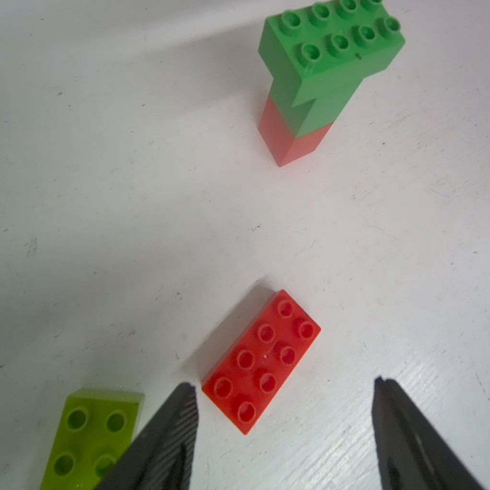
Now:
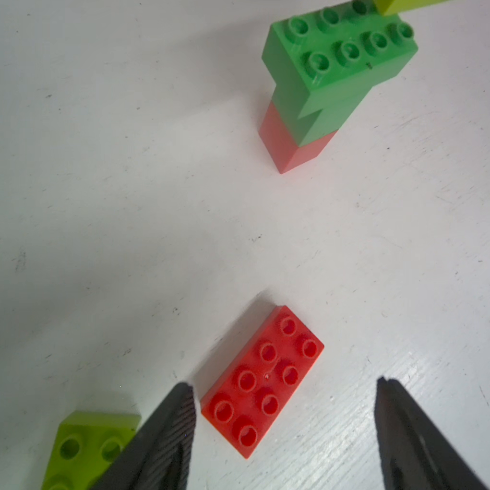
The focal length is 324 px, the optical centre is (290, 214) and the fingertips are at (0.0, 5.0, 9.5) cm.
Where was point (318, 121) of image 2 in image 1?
[313, 111]
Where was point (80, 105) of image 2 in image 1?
[89, 102]
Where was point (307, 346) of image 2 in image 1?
[304, 328]
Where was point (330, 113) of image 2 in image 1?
[323, 104]
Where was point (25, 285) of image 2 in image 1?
[36, 268]
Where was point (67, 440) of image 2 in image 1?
[75, 411]
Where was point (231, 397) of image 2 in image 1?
[230, 375]
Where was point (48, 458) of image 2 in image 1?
[55, 431]
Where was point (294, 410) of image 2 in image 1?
[292, 392]
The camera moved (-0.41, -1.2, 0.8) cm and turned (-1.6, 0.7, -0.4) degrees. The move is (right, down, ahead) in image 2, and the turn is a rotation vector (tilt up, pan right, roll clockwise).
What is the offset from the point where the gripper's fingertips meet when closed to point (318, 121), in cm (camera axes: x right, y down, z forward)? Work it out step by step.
Match in image 1: (313, 111)
Lens distortion: small
Without the rotation = (313, 111) rotated by (1.6, -0.7, 0.4) degrees = (310, 101)
Parallax in y = 101 - 121 = -20 px
Pixels from centre = 101 - 214 = -113 px
Depth = (focal length × move down - pixels from centre × move ahead) / parallax = (324 × (-1.2) - (-113) × 0.8) / (-20) = (-388.8 - (-90.4)) / (-20) = -298.4 / (-20) = 14.9 cm
Right of the camera ≈ 1.3 cm
Down from the camera ≈ -4.0 cm
From the fingertips = (right, down, depth) - fingertips = (1.3, -4.0, 14.9) - (0.0, 5.0, 9.5) = (1.3, -9.0, 5.4) cm
Is that point where the fingertips would close? no
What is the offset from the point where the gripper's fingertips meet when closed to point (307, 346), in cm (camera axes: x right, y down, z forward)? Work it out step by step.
Match in image 1: (304, 328)
Lens distortion: small
Without the rotation = (304, 328) rotated by (1.6, -0.7, 0.4) degrees = (299, 318)
Parallax in y = 318 - 346 = -28 px
Pixels from centre = 318 - 214 = 104 px
Depth = (focal length × move down - pixels from centre × move ahead) / parallax = (324 × (-1.2) - 104 × 0.8) / (-28) = (-388.8 - 83.2) / (-28) = -472 / (-28) = 16.9 cm
Right of the camera ≈ 0.9 cm
Down from the camera ≈ 6.4 cm
From the fingertips = (right, down, depth) - fingertips = (0.9, 6.4, 16.9) - (0.0, 5.0, 9.5) = (0.9, 1.4, 7.4) cm
Is that point where the fingertips would close? no
